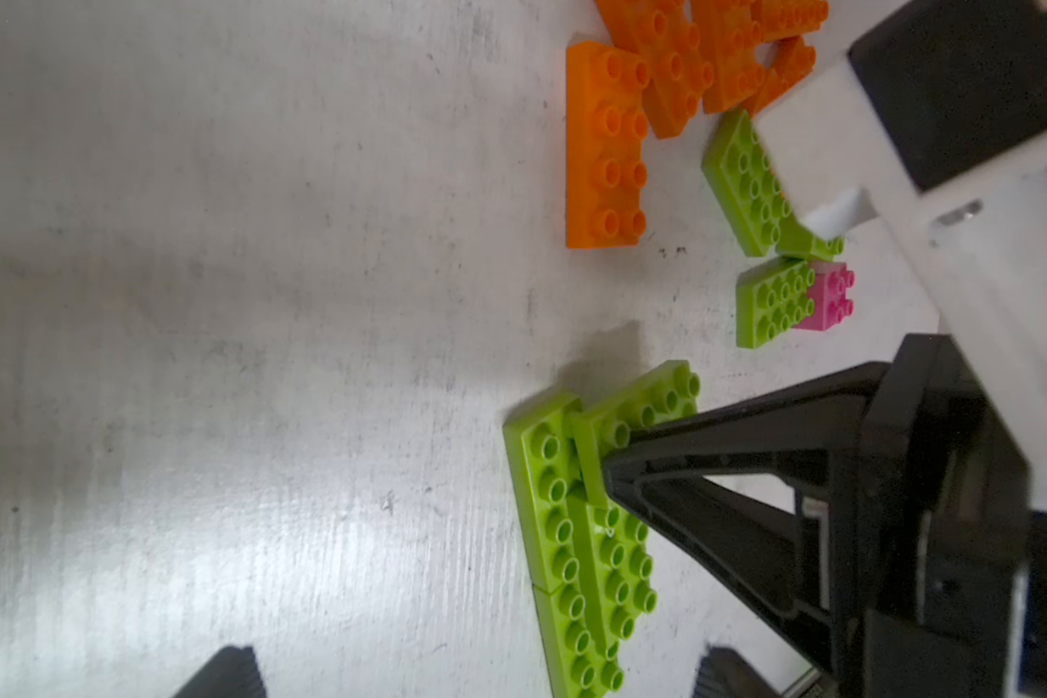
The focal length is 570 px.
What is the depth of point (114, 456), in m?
0.12
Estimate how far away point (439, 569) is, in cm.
18.6
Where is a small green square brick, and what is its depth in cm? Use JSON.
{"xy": [773, 305], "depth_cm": 29.5}
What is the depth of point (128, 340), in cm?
12.2
